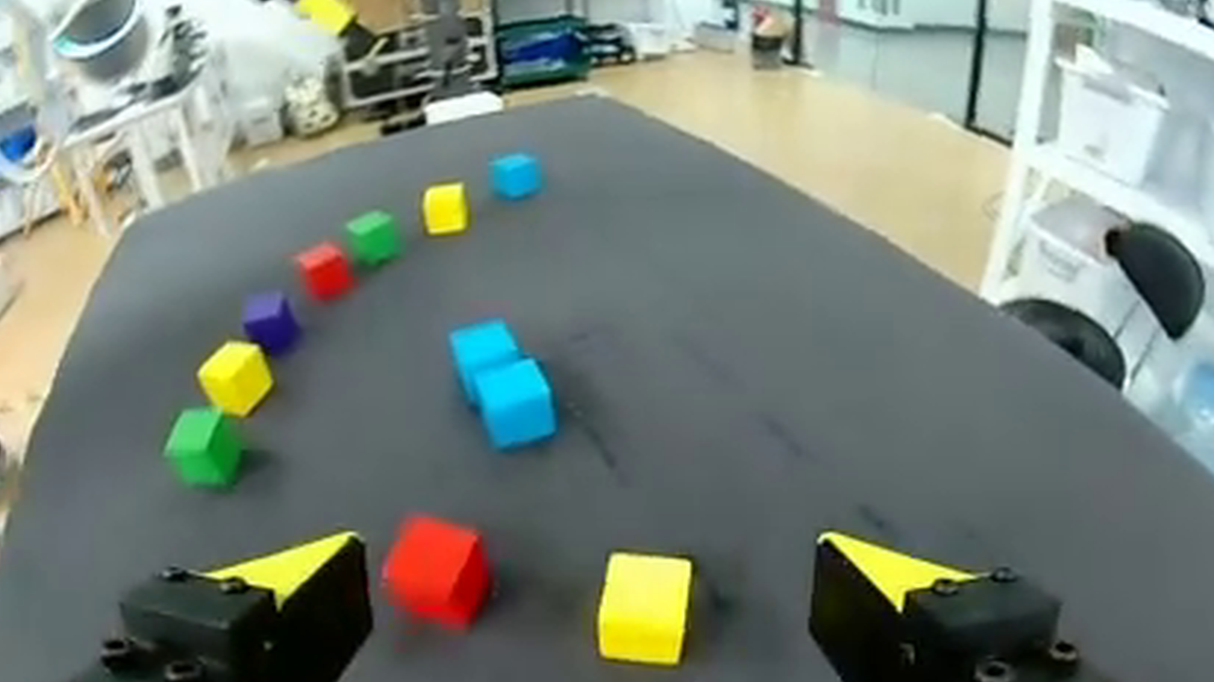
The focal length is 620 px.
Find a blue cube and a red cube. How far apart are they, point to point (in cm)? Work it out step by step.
Blue cube: pixel (512, 392), depth: about 29.6 cm
Red cube: pixel (433, 568), depth: about 21.3 cm
Offset in the image plane: about 6.2 cm
Depth offset = 29.6 - 21.3 = 8.3 cm
Total distance = sqrt(offset in the image plane^2 + depth offset^2) = sqrt(6.2^2 + 8.3^2) = 10.4 cm
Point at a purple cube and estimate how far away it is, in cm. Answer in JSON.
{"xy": [271, 324], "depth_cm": 36.6}
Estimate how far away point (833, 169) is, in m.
2.545
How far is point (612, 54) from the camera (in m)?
4.267
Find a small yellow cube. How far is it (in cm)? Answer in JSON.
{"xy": [448, 201], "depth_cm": 49.6}
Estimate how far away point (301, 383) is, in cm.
35.1
